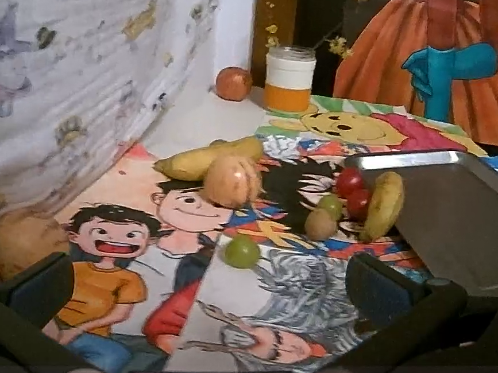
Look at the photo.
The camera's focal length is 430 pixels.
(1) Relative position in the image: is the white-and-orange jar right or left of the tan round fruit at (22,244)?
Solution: right
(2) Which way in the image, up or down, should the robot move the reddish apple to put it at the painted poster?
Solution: up
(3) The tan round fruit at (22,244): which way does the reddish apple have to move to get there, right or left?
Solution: left
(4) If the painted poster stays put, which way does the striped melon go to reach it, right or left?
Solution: right
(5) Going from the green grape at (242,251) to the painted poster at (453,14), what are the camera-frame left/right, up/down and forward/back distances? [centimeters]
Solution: right 55.4 cm, then up 40.1 cm, then forward 54.3 cm
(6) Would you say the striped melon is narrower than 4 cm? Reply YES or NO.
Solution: NO
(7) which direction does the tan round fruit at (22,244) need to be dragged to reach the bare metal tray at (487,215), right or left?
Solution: right
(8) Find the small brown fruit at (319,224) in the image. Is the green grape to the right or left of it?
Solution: left
